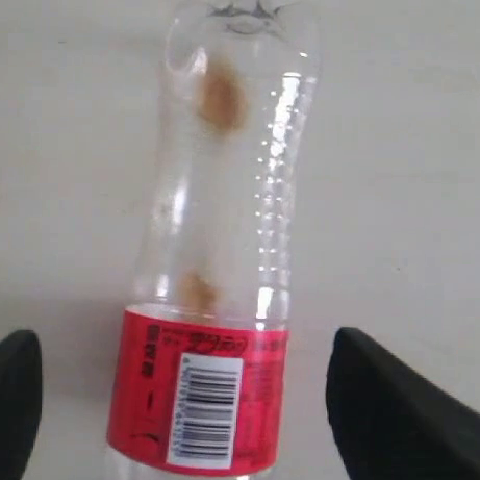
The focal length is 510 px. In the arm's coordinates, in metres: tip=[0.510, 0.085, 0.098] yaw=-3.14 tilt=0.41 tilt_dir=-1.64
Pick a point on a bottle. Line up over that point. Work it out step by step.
Bottle: pixel (212, 312)
Going straight down, the gripper lands at: (181, 334)
Offset right in the image ≈ 0.016 m
Offset up in the image ≈ 0.001 m
Image right, in the arm's axes = (cos(yaw), sin(yaw)) = (cos(-3.14), sin(-3.14)) = (-1.000, -0.002)
Image up, in the arm's axes = (-sin(yaw), cos(yaw)) = (0.002, -1.000)
Move = offset right × image right + offset up × image up = 0.016 × (-1.000, -0.002) + 0.001 × (0.002, -1.000) = (-0.016, -0.001) m
Target = tip + move = (0.510, 0.085) + (-0.016, -0.001) = (0.494, 0.084) m
Distance to move = √((-0.016)² + (-0.001)²) = 0.016 m
Lined up before the move (within 0.02 m)? 0.016 < 0.02, so yes
